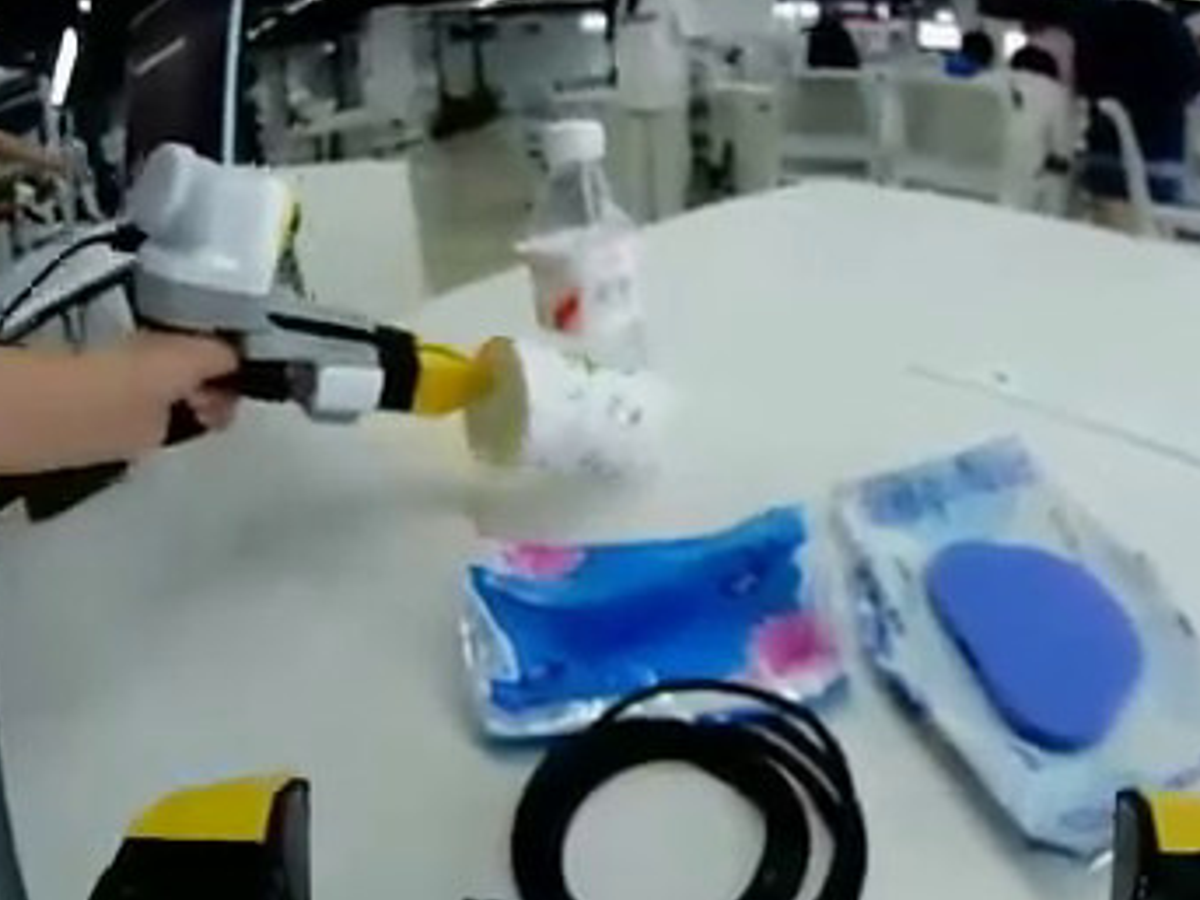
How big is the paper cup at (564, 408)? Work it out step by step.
Actual size ≈ 9.2 cm
Edge pixels: (479, 398), (667, 422)
Size in the image = sqrt((667 - 479)^2 + (422 - 398)^2) = 190 px
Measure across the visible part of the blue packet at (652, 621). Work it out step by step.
Actual size ≈ 13.5 cm
Edge pixels: (462, 647), (816, 600)
Size in the image = sqrt((816 - 462)^2 + (647 - 600)^2) = 357 px
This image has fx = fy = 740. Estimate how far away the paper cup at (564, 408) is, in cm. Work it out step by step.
Distance = focal length * actual size / size in the image = 740 * 9.2 / 190 = 35.8 cm
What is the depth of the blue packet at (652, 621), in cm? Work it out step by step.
Distance = focal length * actual size / size in the image = 740 * 13.5 / 357 = 28.0 cm
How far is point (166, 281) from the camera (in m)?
0.24
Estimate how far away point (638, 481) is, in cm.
38.5
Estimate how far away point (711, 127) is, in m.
3.45
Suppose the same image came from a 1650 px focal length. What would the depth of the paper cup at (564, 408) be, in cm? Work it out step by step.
Distance = focal length * actual size / size in the image = 1650 * 9.2 / 190 = 79.9 cm
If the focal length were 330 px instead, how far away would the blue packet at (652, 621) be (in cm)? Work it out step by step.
Distance = focal length * actual size / size in the image = 330 * 13.5 / 357 = 12.5 cm
